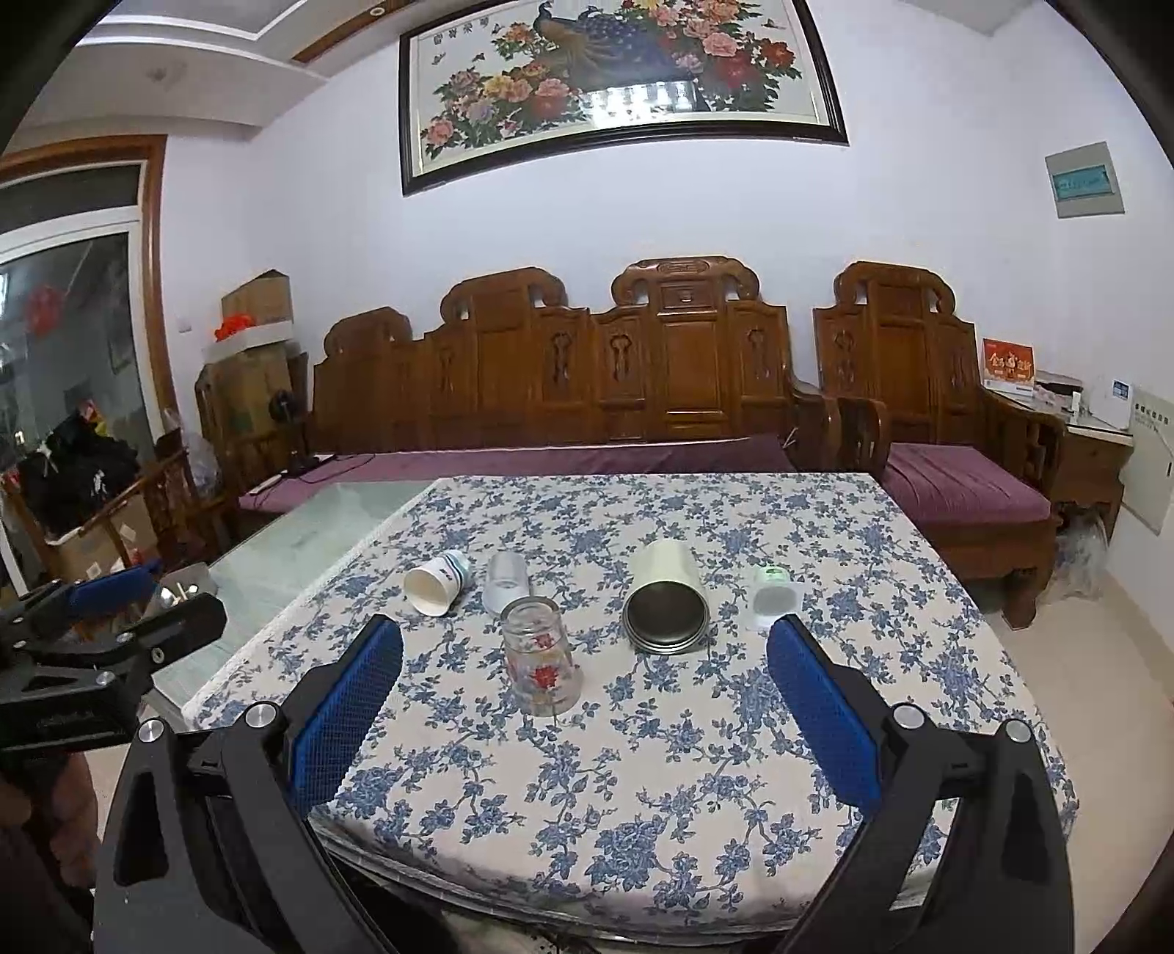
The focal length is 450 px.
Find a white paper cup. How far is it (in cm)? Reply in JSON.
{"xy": [434, 584], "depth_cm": 54.5}
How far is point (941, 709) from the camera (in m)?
0.30
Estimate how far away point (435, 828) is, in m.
0.27
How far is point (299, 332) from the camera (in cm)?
193.1
